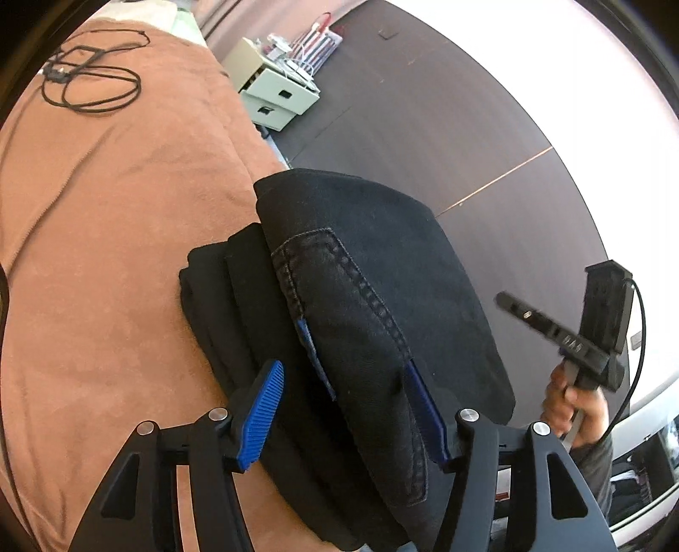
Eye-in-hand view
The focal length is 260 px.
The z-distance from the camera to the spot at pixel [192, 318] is 18.3 centimeters.
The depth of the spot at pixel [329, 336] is 12.6 centimeters.
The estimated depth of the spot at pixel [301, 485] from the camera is 14.5 centimeters.
